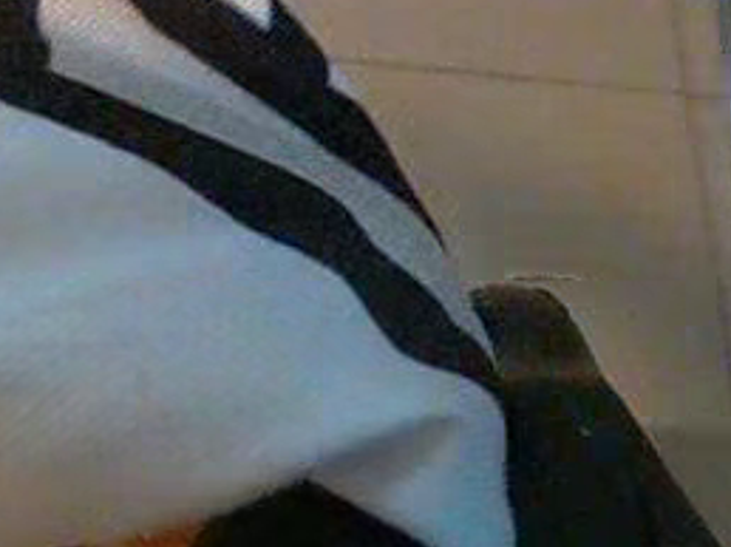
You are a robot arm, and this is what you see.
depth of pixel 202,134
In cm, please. 7.1
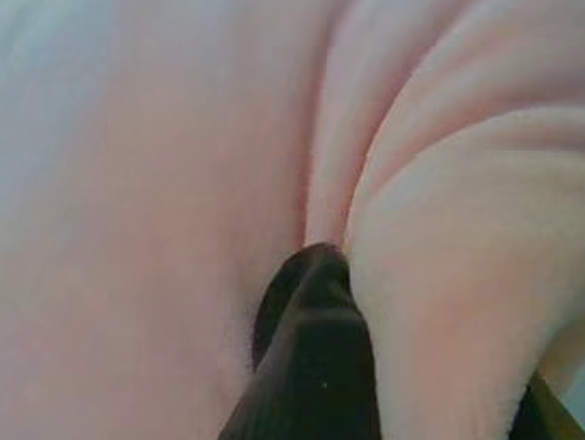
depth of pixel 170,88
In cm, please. 12.7
